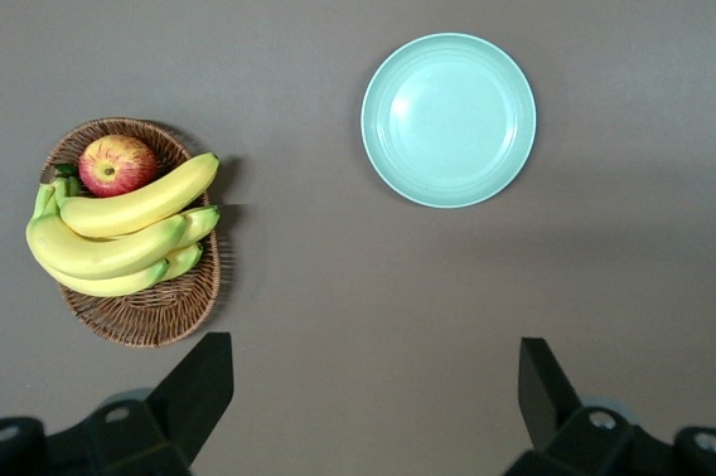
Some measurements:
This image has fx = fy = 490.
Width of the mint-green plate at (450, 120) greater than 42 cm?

No

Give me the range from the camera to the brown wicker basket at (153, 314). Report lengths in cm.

60.8 cm

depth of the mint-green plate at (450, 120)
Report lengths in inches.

22.6 in

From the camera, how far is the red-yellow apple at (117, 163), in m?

0.526 m

